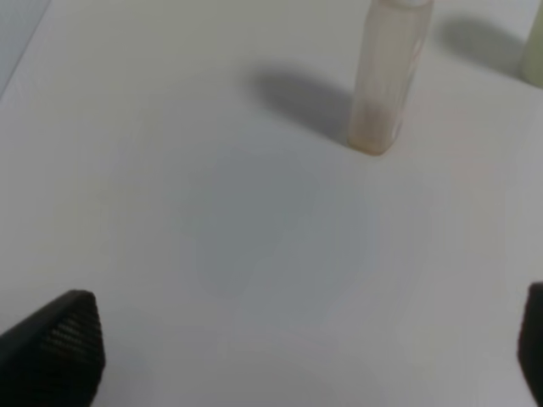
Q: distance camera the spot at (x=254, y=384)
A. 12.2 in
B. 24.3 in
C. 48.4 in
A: A.
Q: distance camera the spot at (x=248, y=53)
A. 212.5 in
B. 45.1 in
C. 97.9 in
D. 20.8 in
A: D.
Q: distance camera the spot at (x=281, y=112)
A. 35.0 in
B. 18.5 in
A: B.
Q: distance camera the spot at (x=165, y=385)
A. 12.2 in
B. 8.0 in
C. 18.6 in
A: A.
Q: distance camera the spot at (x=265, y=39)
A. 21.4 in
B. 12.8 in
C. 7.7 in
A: A.
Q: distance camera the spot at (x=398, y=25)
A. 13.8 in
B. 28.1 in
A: A.
